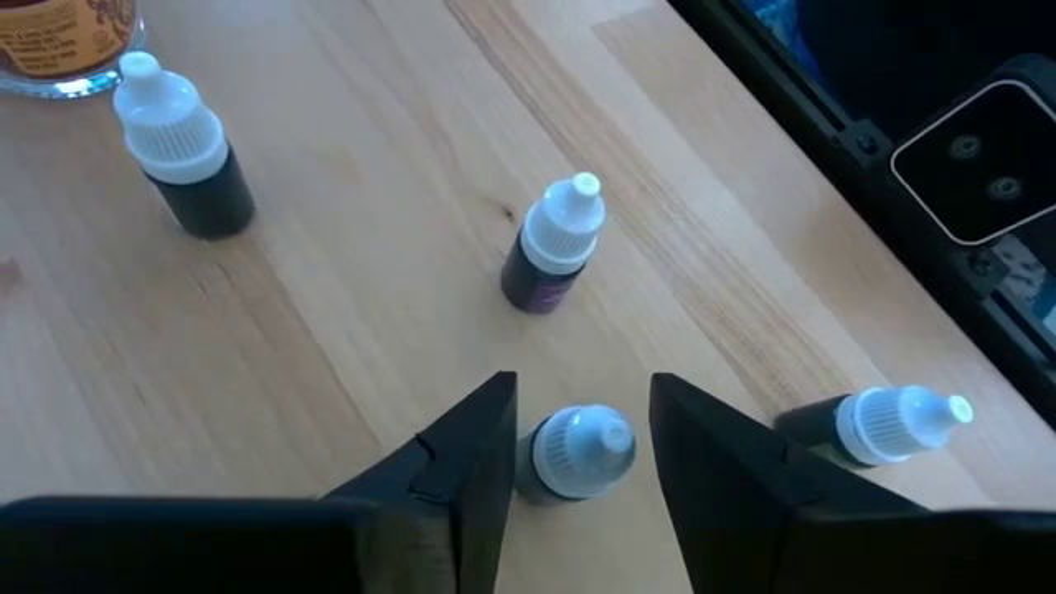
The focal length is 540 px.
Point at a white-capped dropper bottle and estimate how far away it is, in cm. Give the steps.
Pixel: (555, 245)
Edges: (521, 226), (589, 256)
Span in the image = √((589 − 521)² + (256 − 226)²) = 74 px
Physical span ≈ 1.7 cm
Distance from the camera = focal length × physical span / span in the image = 540 × 1.7 / 74 = 12.4 cm
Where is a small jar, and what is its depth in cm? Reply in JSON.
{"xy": [68, 38], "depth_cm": 12.9}
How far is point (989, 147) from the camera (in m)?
0.168
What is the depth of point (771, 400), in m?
0.159
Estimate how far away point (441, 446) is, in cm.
7.2
